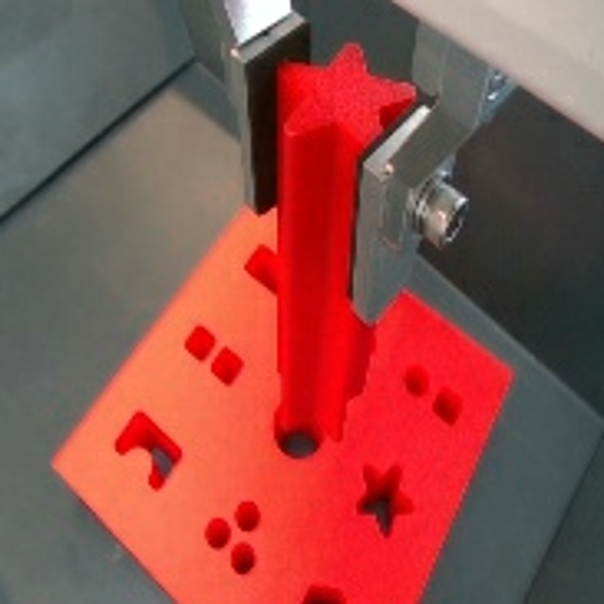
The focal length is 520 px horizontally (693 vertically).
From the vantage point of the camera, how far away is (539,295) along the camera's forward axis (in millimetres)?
411

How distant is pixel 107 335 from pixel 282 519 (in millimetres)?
205

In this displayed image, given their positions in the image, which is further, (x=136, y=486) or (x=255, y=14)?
(x=136, y=486)

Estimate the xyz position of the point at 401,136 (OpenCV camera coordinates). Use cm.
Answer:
(2.2, -2.7, 11.5)

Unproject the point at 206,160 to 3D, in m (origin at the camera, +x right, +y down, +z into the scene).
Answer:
(-0.095, -0.106, 0.517)

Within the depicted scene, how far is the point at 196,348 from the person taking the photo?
0.39m

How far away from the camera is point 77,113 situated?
51.2cm

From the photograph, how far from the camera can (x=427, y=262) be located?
0.47 metres

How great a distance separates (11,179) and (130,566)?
0.978 ft

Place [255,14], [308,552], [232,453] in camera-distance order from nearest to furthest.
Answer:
[255,14]
[308,552]
[232,453]

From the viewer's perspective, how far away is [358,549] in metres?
0.32

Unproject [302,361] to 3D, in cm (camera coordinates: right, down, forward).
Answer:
(0.0, 1.5, 17.0)

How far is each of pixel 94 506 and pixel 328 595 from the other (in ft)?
0.51

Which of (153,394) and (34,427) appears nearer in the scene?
(153,394)

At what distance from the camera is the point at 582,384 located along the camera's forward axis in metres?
0.41

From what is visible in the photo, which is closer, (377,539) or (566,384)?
(377,539)

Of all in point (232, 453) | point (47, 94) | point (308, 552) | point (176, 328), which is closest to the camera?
point (308, 552)

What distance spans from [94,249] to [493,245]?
1.146ft

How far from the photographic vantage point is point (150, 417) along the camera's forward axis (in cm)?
35.0

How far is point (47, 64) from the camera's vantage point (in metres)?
0.50

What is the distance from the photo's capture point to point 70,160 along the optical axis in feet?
1.68

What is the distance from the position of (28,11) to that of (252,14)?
1.510 ft

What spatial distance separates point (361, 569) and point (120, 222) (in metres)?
0.32
